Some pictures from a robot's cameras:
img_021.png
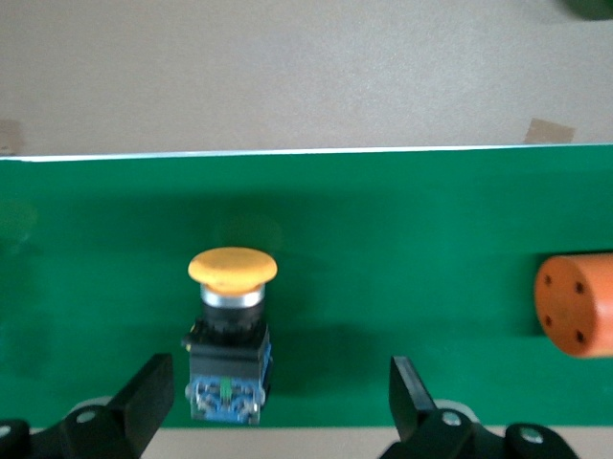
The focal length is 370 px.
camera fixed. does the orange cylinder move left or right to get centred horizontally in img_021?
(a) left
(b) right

a

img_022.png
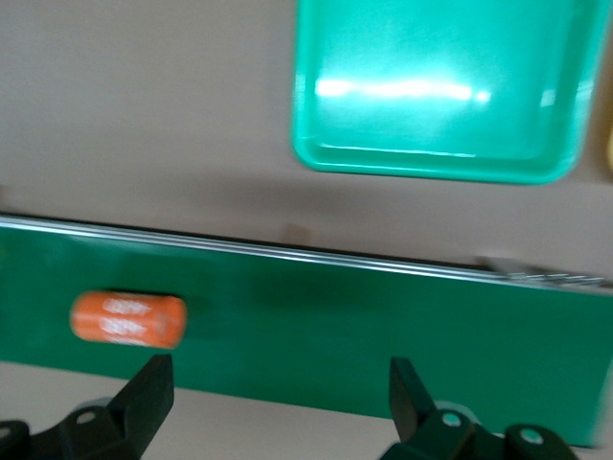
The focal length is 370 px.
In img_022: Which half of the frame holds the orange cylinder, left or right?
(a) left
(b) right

a

